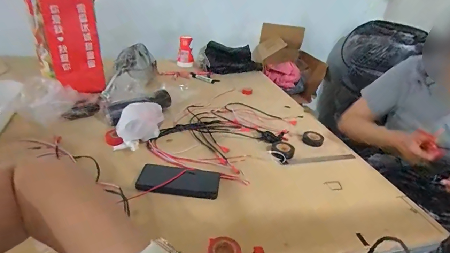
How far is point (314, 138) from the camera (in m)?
0.782
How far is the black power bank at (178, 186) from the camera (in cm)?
58.4
